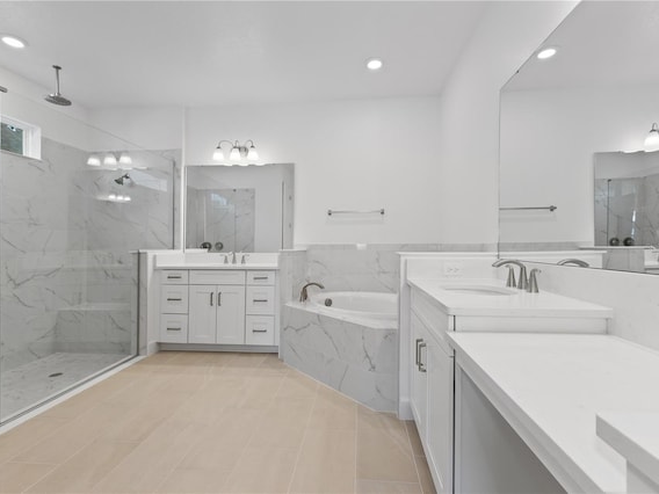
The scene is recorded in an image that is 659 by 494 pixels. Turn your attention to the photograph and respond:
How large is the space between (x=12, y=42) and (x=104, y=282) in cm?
203

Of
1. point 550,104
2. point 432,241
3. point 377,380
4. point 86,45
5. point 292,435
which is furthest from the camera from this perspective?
point 432,241

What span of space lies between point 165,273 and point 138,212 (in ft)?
2.26

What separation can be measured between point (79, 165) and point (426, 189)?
331 cm

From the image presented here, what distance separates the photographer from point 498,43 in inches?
83.5

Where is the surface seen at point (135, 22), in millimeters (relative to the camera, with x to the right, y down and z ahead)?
(-1407, -1622, 2317)

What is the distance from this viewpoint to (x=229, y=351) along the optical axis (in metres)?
3.23

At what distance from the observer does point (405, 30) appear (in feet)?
8.10

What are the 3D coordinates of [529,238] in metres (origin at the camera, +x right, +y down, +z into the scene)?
(0.99, -0.04, 1.69)

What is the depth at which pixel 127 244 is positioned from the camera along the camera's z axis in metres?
3.12

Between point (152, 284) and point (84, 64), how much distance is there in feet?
6.78

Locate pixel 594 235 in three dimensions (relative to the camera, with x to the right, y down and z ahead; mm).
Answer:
(968, -41, 1249)

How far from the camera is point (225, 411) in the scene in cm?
208

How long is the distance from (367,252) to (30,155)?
9.87ft

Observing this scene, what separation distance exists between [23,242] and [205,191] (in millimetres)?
1732

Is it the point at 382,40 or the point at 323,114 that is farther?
the point at 323,114

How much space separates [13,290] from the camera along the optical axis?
225 centimetres

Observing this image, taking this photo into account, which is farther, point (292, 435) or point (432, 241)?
point (432, 241)

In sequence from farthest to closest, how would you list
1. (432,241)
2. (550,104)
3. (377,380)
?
(432,241), (377,380), (550,104)

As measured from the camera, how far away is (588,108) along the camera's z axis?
125cm

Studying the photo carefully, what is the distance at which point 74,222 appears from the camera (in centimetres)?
271

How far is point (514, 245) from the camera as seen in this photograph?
6.01 feet

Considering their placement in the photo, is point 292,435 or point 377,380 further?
point 377,380
